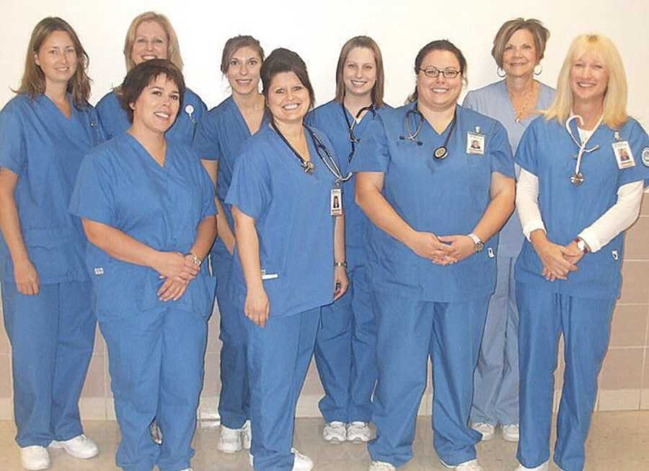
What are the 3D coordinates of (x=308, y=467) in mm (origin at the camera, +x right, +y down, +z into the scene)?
(-57, 846, 2740)

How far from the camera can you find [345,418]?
2992 mm

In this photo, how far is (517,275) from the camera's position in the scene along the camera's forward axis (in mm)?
2578

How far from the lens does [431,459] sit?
2846 millimetres

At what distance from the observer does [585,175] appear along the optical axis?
2375 millimetres

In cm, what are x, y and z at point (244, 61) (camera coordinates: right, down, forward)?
(-29, -61, 265)

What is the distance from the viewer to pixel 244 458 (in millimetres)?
2863

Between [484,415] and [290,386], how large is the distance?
993 mm

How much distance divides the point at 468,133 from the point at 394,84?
2.57ft

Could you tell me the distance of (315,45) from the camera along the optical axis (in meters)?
3.09

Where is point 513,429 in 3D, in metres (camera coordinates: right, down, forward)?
(0.76, 0.78, 3.00)

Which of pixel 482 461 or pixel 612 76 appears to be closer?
pixel 612 76

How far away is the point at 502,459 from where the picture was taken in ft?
9.35

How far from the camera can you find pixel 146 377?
7.63 feet

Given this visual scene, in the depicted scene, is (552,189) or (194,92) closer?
(552,189)

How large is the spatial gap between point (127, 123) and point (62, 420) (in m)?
1.14

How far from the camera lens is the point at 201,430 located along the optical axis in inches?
124

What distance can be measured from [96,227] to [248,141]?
0.53 m

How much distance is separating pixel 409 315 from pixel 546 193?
60 cm

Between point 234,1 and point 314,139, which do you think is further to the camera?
point 234,1

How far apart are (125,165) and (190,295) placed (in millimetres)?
446
